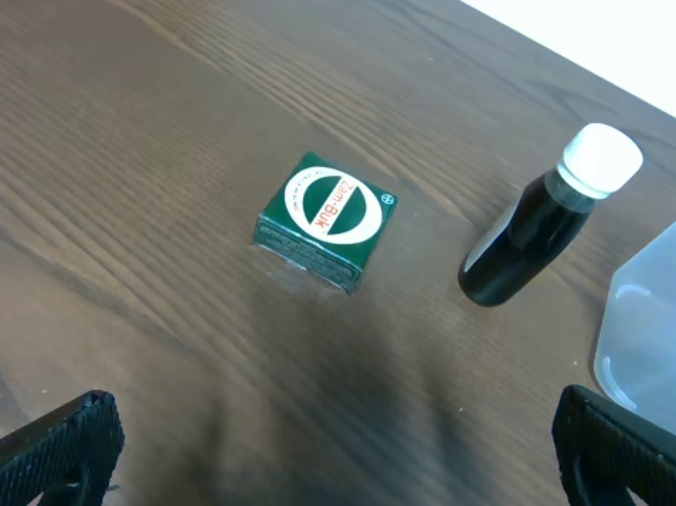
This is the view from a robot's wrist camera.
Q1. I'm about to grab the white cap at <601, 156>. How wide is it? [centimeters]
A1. Around 2.9 cm

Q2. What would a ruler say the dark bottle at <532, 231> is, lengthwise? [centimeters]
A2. Around 11.5 cm

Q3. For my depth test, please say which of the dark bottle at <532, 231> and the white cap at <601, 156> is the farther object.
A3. The dark bottle

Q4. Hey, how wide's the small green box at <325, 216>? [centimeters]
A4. Around 6.0 cm

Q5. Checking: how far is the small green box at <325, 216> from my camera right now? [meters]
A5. Around 0.251 m

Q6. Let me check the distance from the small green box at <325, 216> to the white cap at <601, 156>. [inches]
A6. Around 5.3 in

